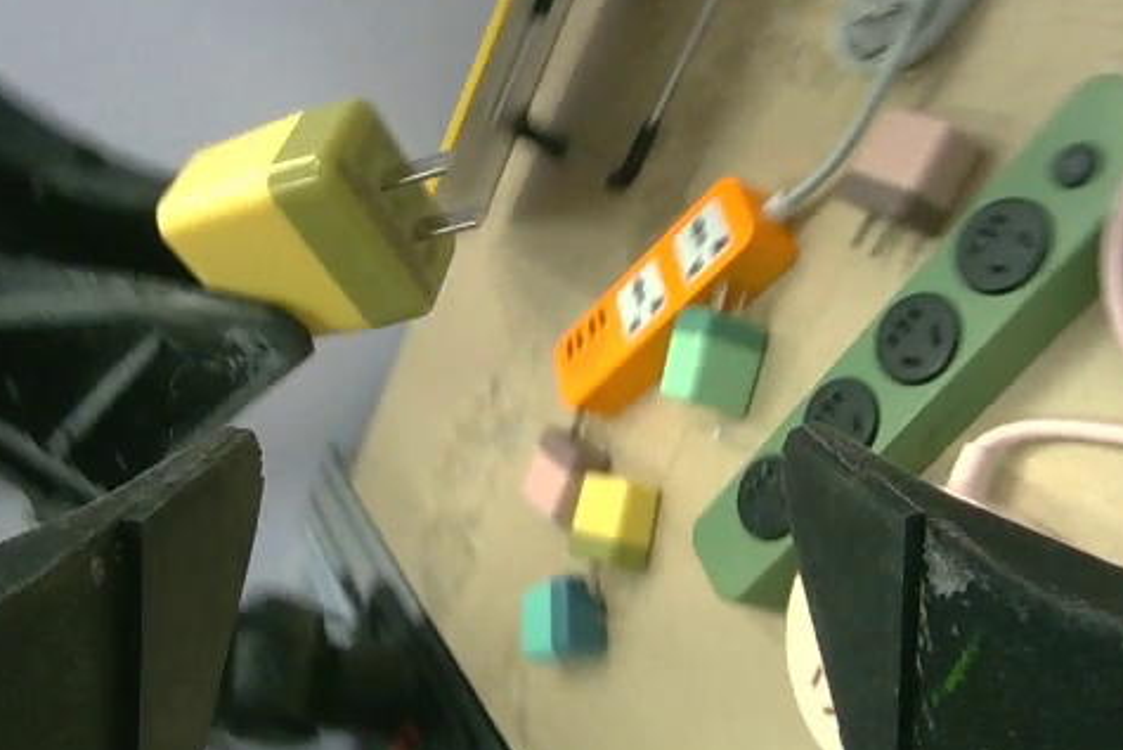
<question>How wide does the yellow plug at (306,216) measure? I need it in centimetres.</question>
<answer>5.1 centimeters</answer>
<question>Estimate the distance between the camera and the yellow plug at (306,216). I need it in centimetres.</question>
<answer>16.7 centimeters</answer>
